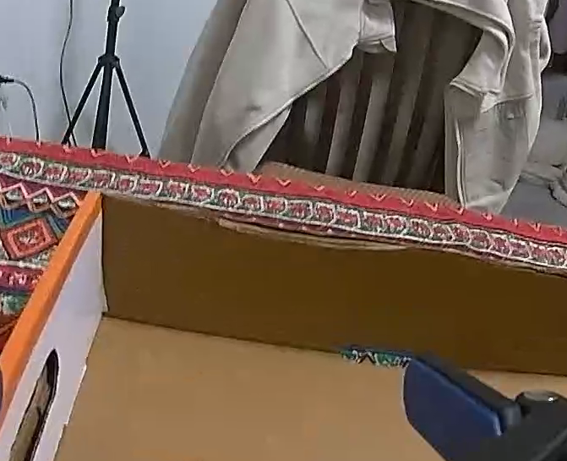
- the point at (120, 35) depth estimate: 1.554 meters.
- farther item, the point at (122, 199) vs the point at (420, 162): The point at (420, 162).
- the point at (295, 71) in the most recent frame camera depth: 0.944 meters.
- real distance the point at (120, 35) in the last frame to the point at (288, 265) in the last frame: 1.428 meters.
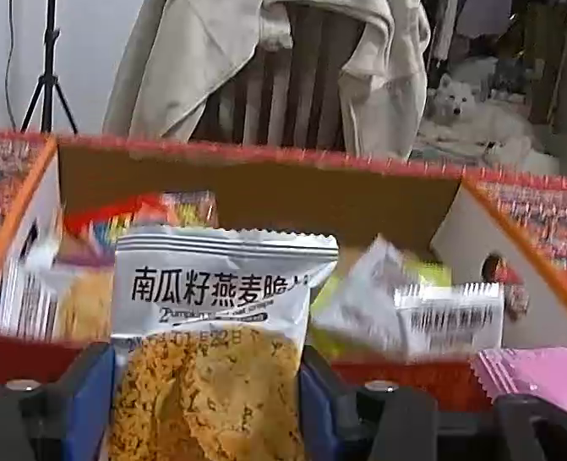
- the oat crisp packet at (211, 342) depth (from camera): 0.149 meters.
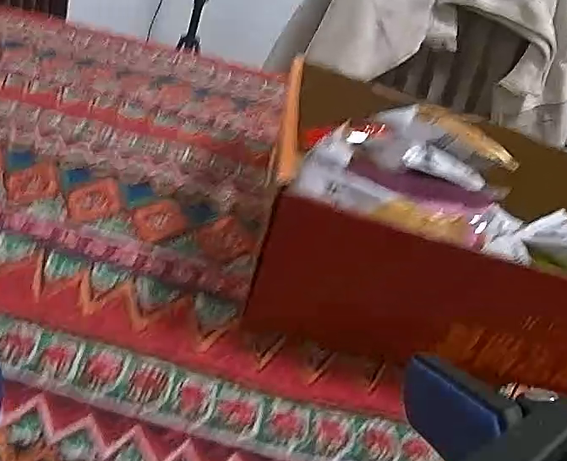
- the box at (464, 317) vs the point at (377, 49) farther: The point at (377, 49).
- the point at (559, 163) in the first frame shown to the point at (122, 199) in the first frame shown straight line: 2.968 meters.
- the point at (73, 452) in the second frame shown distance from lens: 0.098 meters.
